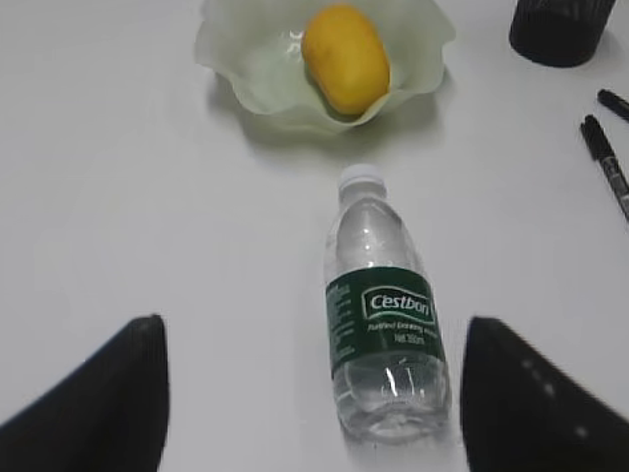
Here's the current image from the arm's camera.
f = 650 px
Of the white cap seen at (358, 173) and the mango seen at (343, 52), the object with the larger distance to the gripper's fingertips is the mango.
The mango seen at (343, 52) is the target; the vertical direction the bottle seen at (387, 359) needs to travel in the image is up.
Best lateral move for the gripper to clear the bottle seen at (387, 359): left.
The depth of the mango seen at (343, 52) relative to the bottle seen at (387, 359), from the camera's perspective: farther.
